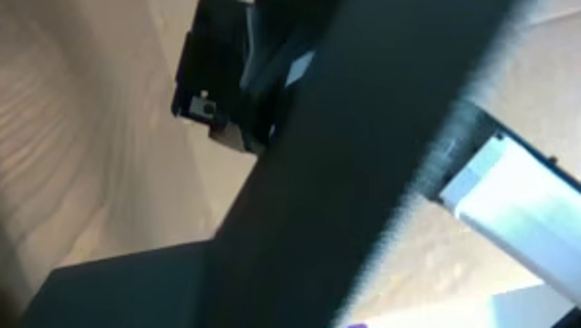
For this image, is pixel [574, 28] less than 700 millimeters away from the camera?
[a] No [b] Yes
a

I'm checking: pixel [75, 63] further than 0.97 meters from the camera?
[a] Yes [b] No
b

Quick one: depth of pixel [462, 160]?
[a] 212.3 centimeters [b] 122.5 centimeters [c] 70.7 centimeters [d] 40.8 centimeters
d

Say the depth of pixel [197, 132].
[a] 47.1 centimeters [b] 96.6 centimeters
b

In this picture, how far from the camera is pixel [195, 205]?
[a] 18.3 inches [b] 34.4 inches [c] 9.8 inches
b

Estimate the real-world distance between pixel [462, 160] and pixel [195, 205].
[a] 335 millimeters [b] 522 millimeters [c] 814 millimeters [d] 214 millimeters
b

